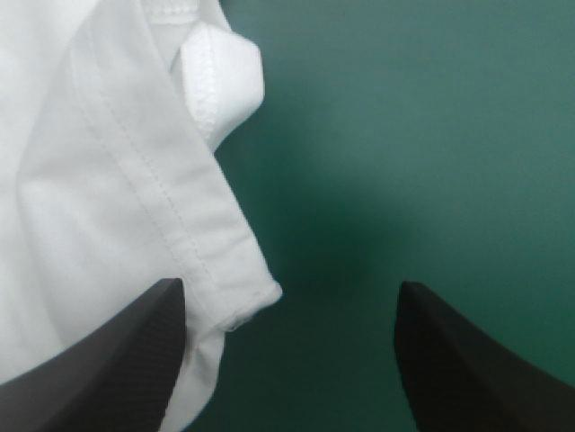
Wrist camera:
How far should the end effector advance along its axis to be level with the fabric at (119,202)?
Only counting the approach direction, the fabric at (119,202) is forward of the fingertip plane by 0.5 cm.
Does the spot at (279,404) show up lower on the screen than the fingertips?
Yes.
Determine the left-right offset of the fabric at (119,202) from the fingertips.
The left/right gap between the gripper fingers and the fabric at (119,202) measures 4.5 cm to the left.
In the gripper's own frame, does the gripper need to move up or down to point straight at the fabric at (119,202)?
In the end effector's frame, pointing straight at the fabric at (119,202) requires the gripper to move up.
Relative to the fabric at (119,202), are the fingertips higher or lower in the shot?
In the shot, the fingertips appear lower than the fabric at (119,202).
